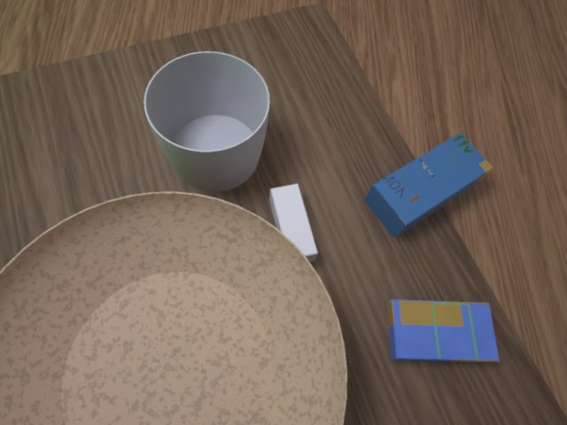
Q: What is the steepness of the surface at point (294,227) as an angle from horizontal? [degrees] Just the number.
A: 0
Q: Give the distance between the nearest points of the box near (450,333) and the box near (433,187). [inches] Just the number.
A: 2.2
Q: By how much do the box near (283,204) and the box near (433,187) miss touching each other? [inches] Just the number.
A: 2.3
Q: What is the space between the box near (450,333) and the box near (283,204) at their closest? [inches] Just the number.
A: 2.6
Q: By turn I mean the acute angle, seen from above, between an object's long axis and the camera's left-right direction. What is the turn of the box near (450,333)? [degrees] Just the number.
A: 1
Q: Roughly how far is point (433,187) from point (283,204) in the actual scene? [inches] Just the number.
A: 5.0
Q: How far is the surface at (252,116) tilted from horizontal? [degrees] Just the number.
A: 83
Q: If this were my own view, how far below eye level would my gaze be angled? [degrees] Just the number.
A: 66
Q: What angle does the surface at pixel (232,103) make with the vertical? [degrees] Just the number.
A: 7
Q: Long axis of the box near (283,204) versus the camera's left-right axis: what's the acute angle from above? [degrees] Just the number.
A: 76
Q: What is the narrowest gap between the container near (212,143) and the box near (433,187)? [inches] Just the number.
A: 3.8
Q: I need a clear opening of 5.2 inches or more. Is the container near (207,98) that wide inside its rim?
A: no
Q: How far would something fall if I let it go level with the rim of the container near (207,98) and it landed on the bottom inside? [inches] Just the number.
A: 2.9
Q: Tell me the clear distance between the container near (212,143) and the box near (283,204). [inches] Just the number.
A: 1.0
